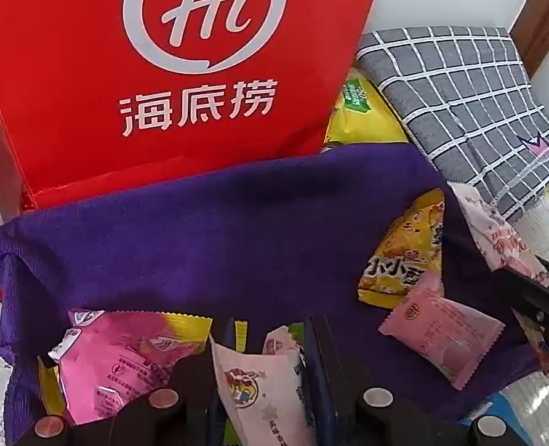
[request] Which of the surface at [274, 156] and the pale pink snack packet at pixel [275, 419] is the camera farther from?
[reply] The surface at [274, 156] is farther.
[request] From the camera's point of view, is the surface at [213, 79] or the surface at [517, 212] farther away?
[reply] It's the surface at [517, 212].
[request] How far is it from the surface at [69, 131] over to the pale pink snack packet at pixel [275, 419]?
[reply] Roughly 178 millimetres.
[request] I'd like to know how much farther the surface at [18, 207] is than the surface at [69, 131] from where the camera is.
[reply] The surface at [18, 207] is farther by 39 millimetres.
